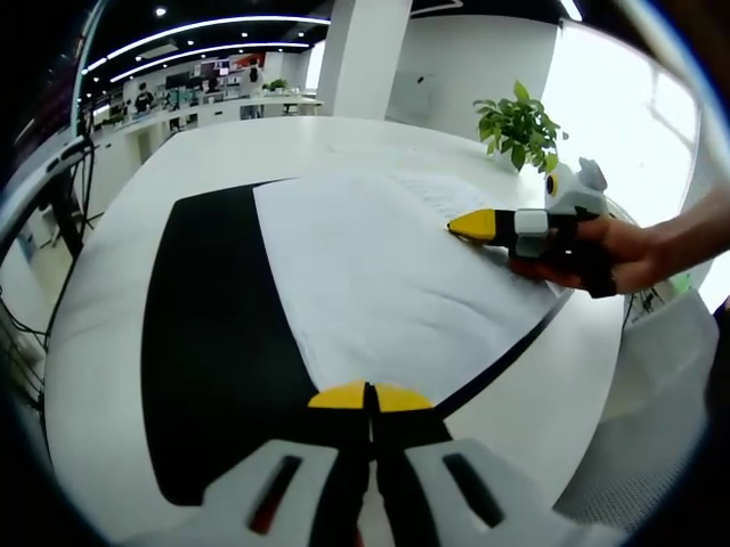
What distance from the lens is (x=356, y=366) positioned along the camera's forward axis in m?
0.128

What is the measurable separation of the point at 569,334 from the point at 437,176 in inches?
13.27

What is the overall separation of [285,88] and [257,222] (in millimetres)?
5616

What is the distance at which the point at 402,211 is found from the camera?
0.867ft

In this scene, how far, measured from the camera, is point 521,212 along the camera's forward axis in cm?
17.9

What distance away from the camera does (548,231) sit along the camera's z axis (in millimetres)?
165

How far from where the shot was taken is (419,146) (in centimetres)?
62.9

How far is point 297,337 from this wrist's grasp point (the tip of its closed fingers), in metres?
0.054

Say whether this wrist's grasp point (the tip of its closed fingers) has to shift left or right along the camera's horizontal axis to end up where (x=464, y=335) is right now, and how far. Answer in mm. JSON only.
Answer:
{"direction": "right", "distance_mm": 64}

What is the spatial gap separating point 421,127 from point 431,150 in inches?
106.61

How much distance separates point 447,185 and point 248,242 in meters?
0.322

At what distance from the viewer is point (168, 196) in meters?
0.236

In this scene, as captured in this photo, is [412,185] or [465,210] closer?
[465,210]

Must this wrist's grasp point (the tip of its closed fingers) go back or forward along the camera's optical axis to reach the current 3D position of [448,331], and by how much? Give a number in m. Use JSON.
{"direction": "forward", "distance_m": 0.039}

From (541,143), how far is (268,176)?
0.834m

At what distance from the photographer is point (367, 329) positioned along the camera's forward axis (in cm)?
14.8

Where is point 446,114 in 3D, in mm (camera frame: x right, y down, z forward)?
(972, -1960, 2366)

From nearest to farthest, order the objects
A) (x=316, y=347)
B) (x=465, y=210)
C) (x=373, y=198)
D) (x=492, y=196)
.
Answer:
1. (x=316, y=347)
2. (x=373, y=198)
3. (x=465, y=210)
4. (x=492, y=196)

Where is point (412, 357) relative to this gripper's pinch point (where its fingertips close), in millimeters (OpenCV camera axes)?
(24, -8, 22)

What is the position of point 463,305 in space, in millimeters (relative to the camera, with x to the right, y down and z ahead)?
(74, 25, 172)

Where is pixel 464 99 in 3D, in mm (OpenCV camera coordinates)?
(1135, -2033, 2087)

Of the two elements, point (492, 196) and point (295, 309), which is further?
point (492, 196)

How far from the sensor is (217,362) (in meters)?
0.113

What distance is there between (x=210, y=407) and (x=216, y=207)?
0.710 ft

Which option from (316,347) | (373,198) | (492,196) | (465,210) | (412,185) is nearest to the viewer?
(316,347)

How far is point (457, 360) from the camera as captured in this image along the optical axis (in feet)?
0.455

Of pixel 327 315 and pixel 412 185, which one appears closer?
pixel 327 315
